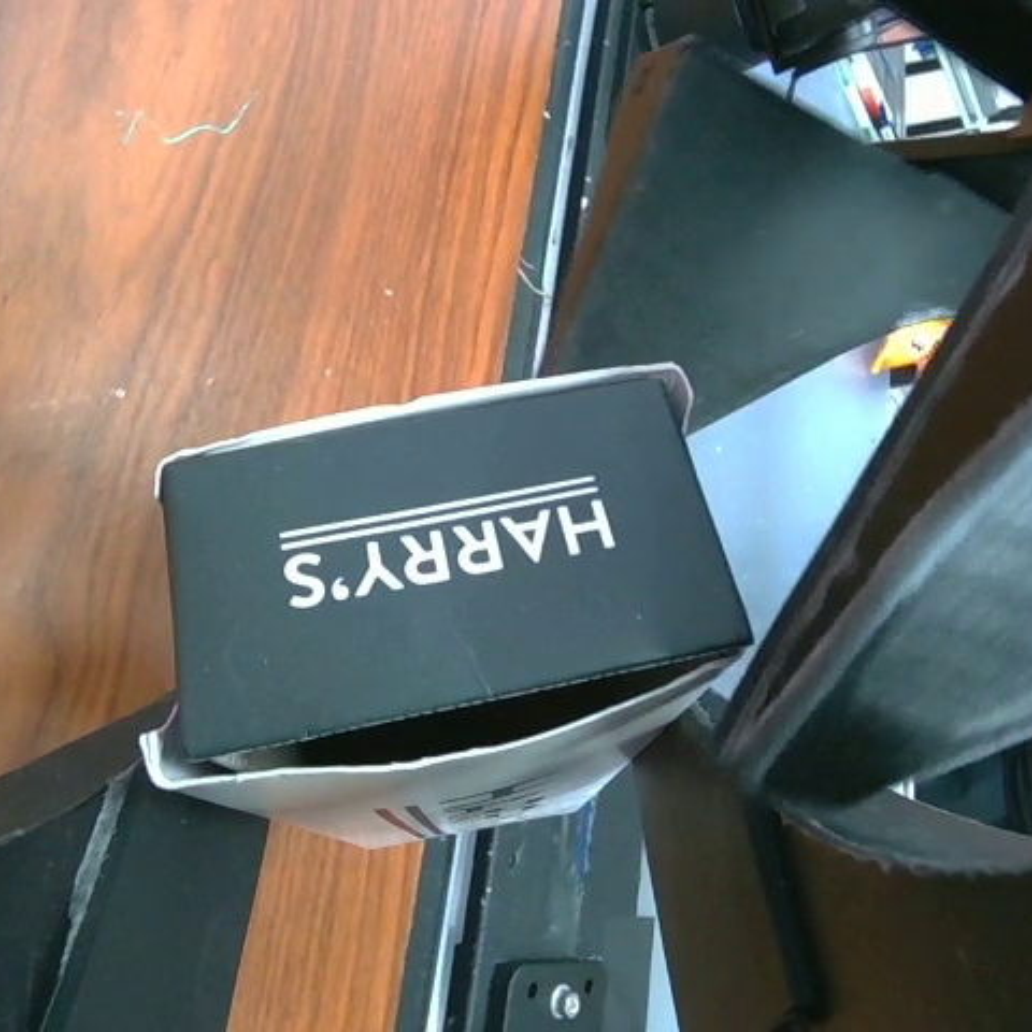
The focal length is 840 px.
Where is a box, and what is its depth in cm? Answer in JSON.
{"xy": [450, 600], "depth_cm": 8.9}
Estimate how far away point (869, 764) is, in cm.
7.5
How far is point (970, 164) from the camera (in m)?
0.144
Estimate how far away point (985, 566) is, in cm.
6.2
